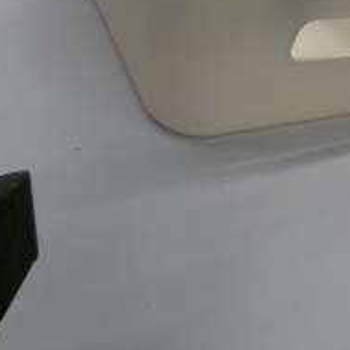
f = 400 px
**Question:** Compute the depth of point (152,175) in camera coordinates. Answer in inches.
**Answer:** 8.2 in

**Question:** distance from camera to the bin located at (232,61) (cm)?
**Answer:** 18.5 cm

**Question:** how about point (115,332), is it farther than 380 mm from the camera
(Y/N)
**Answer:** N

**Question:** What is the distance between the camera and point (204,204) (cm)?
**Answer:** 19.9 cm

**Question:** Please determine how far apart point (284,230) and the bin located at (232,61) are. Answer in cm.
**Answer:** 8.3 cm

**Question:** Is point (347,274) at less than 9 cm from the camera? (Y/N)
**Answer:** N

